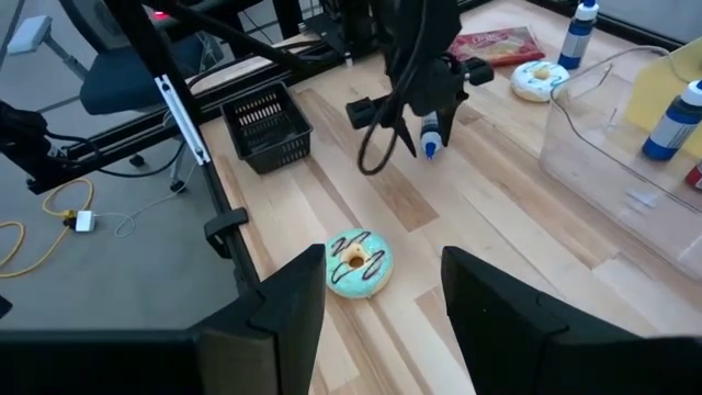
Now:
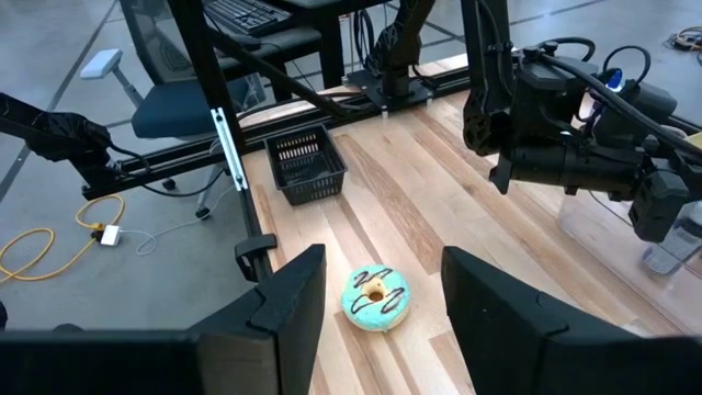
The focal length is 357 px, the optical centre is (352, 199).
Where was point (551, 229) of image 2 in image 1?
[532, 171]
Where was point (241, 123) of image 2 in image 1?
[193, 89]
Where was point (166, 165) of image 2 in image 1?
[117, 145]
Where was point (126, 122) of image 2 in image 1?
[75, 99]
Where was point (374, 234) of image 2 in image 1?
[349, 195]
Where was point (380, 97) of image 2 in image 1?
[341, 43]
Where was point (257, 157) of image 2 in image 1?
[215, 125]
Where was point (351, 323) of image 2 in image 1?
[333, 292]
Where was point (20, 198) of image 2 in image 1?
out of view
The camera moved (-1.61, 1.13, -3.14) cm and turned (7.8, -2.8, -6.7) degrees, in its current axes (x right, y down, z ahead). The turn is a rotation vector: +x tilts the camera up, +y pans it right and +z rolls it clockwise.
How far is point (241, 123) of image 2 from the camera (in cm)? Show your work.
Same point in image 1: (193, 89)
Lens distortion: small
With the camera's turn undone = (193, 89) rotated by (-7.8, 2.8, 6.7) degrees = (229, 126)
Parallax in x = 229 − 241 = -12 px
Pixels from centre = 229 − 352 = -123 px
Depth = (focal length × move right − pixels from centre × move ahead) ÷ parallax = (357 × (-1.61) − (-123) × (-3.14)) ÷ (-12) = (-574.77 − 386.22) ÷ (-12) = -960.99 ÷ (-12) = 80.1 cm
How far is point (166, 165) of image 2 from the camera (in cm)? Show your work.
Same point in image 1: (117, 145)
Lens distortion: small
With the camera's turn undone = (117, 145) rotated by (-7.8, 2.8, 6.7) degrees = (149, 170)
Parallax in x = 149 − 166 = -17 px
Pixels from centre = 149 − 352 = -203 px
Depth = (focal length × move right − pixels from centre × move ahead) ÷ parallax = (357 × (-1.61) − (-203) × (-3.14)) ÷ (-17) = (-574.77 − 637.42) ÷ (-17) = -1212.19 ÷ (-17) = 71.3 cm
